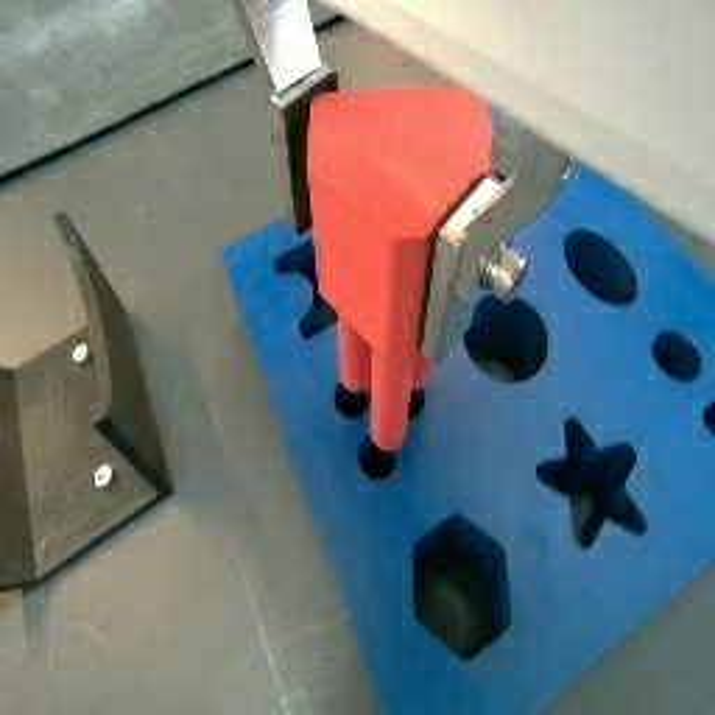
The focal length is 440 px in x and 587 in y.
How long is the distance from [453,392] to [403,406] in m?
0.058

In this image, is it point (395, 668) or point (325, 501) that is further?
point (325, 501)

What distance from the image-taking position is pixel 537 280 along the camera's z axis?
23.7 centimetres

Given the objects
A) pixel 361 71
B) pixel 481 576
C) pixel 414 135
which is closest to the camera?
pixel 414 135

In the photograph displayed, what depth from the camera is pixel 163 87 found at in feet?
1.343

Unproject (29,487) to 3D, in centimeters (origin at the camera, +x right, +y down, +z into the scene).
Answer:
(-19.0, 5.8, 25.6)

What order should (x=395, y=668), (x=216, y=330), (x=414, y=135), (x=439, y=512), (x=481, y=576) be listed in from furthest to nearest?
(x=216, y=330)
(x=481, y=576)
(x=439, y=512)
(x=395, y=668)
(x=414, y=135)

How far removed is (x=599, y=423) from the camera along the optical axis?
20.1cm

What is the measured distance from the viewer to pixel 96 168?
0.383 meters

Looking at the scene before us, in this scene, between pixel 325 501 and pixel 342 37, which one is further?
pixel 342 37

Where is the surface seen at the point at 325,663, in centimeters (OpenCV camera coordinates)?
(-1.2, 11.3, 21.4)

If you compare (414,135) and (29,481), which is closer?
(414,135)

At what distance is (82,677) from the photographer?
8.61 inches

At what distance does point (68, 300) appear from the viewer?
32.2 cm

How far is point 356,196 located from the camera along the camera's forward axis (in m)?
0.113

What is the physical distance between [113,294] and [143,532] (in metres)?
0.121

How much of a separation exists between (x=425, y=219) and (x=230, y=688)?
197mm

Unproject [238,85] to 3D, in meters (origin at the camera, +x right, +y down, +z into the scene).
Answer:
(-0.107, -0.197, 0.419)

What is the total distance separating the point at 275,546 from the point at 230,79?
1.132 ft

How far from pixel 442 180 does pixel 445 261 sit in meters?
0.018

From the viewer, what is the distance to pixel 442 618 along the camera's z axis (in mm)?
219

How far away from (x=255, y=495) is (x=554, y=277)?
0.626 ft

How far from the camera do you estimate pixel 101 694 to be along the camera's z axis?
21.5cm
